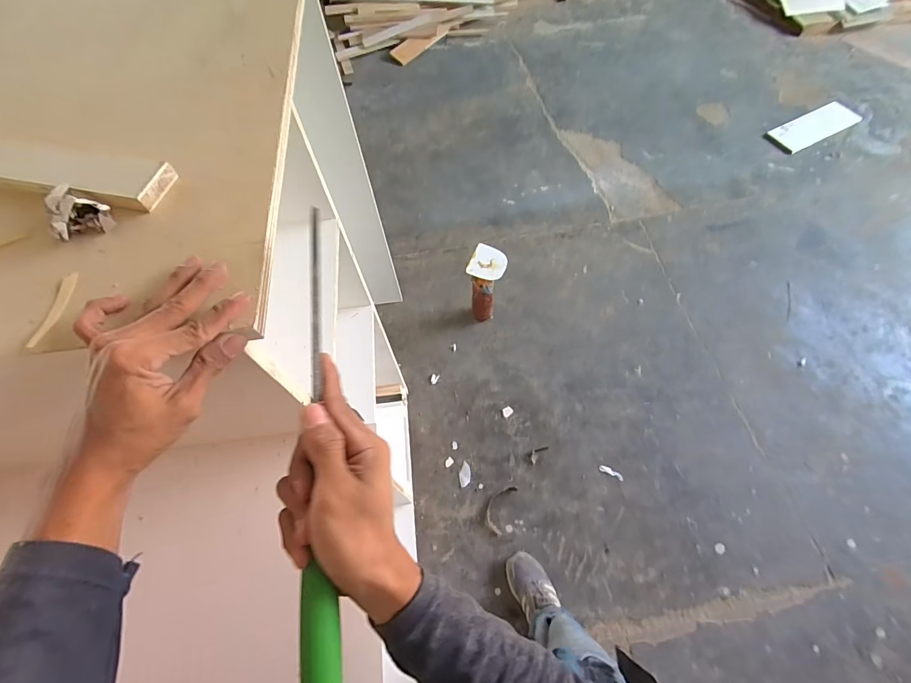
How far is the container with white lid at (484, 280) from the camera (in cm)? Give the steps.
Edge pixels: (496, 248), (475, 320)
True size ~ 27.6 cm
Size in the image = sqrt((496 - 475)**2 + (320 - 248)**2) = 75 px
Focal length ~ 410 px
Depth = focal length * true size / size in the image = 410 * 27.6 / 75 = 150.9 cm
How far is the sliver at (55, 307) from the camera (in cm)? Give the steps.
Edge pixels: (75, 272), (33, 349)
True size ~ 7.2 cm
Size in the image = sqrt((75 - 33)**2 + (349 - 272)**2) = 88 px
Depth = focal length * true size / size in the image = 410 * 7.2 / 88 = 33.5 cm
